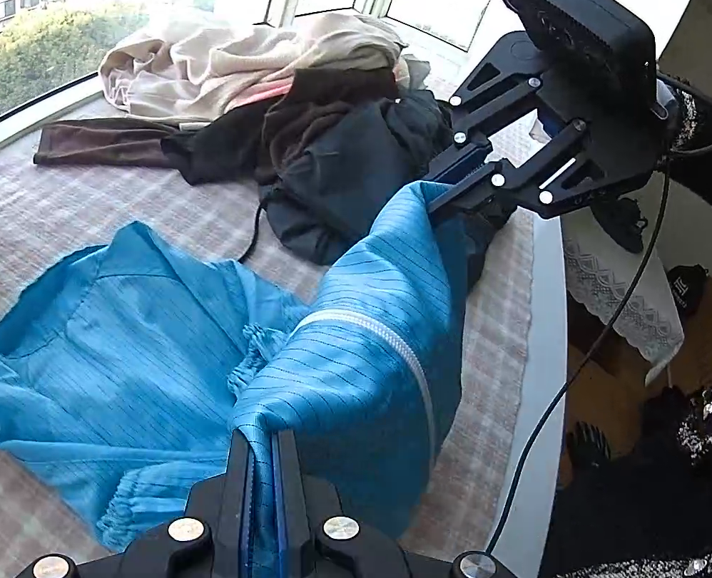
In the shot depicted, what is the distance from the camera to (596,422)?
1.19 meters

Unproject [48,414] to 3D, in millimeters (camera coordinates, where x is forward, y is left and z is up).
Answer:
(244, 212, -87)

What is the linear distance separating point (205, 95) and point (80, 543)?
53.6 centimetres

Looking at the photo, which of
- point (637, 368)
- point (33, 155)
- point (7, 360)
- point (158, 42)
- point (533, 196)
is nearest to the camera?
point (533, 196)

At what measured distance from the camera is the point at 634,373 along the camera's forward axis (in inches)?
56.81

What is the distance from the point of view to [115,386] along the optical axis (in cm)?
28.0

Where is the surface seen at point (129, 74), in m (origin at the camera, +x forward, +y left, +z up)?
(0.571, 0.338, 0.351)

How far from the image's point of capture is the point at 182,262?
1.164 feet

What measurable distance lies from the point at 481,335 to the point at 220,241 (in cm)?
31.1

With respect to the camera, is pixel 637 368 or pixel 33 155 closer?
pixel 33 155

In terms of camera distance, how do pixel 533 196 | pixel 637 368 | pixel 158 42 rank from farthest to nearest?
1. pixel 637 368
2. pixel 158 42
3. pixel 533 196

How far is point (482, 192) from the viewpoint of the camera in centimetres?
21.3

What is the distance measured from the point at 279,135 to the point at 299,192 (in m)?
0.08

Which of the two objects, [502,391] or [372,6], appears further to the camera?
[372,6]

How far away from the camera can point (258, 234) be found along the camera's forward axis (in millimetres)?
466

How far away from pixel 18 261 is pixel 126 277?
5.31 inches

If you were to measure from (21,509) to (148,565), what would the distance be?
10.77 inches

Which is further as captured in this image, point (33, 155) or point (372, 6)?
point (372, 6)

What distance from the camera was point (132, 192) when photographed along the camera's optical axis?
44.5 centimetres

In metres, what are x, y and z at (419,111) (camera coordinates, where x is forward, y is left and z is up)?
(0.509, -0.085, 0.217)

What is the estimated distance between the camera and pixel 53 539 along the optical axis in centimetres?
21.8

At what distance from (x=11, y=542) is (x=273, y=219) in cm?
40.2

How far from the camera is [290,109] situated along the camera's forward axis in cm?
47.7
